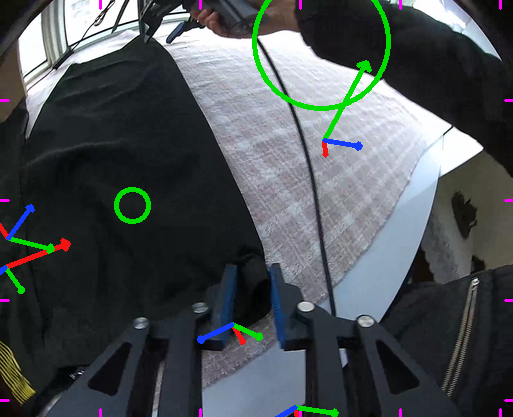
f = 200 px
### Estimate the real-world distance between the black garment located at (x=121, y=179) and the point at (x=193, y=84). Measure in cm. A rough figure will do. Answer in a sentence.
The point at (x=193, y=84) lies at a distance from the black garment located at (x=121, y=179) of about 15 cm.

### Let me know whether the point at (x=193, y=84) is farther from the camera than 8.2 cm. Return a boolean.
true

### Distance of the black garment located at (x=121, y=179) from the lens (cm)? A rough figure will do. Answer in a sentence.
From the viewpoint of this photo, the black garment located at (x=121, y=179) is 13 cm away.

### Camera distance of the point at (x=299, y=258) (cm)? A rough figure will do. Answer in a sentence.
Seen from the camera, the point at (x=299, y=258) lies at a depth of 15 cm.

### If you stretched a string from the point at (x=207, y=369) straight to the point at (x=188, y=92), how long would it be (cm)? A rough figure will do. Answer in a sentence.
The estimated distance from the point at (x=188, y=92) to the point at (x=207, y=369) is 25 cm.

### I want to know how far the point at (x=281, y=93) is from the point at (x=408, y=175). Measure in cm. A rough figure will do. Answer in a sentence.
The vector from the point at (x=281, y=93) to the point at (x=408, y=175) has a length of 25 cm.

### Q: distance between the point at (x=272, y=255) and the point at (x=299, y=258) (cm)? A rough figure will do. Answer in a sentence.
Between the point at (x=272, y=255) and the point at (x=299, y=258), the distance is 2 cm.

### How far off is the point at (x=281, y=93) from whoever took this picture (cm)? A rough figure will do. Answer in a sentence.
The estimated depth of the point at (x=281, y=93) from the camera is 23 cm.

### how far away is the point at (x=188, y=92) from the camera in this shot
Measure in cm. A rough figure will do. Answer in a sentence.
The distance between the lens and the point at (x=188, y=92) is 18 cm.

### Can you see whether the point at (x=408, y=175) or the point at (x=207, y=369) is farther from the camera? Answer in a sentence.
Measured from the camera, the farther of the point at (x=408, y=175) and the point at (x=207, y=369) is the point at (x=408, y=175).

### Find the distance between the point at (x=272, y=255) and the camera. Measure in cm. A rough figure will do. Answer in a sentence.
The distance from the camera to the point at (x=272, y=255) is 14 cm.

